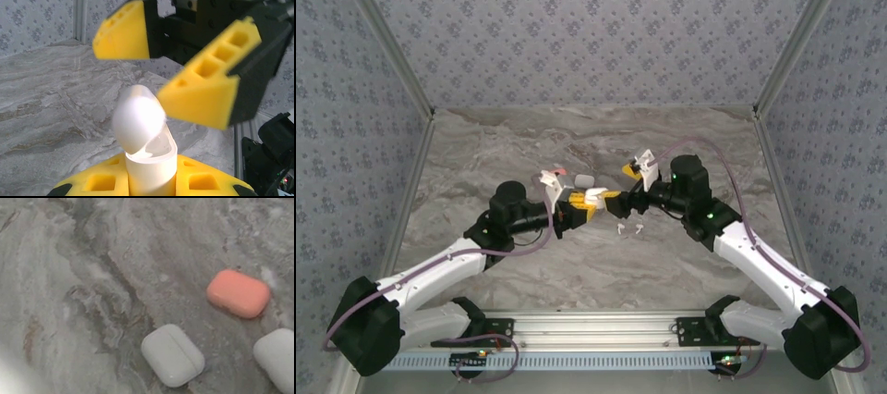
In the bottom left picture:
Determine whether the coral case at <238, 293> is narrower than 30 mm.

no

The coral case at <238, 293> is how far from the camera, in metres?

0.408

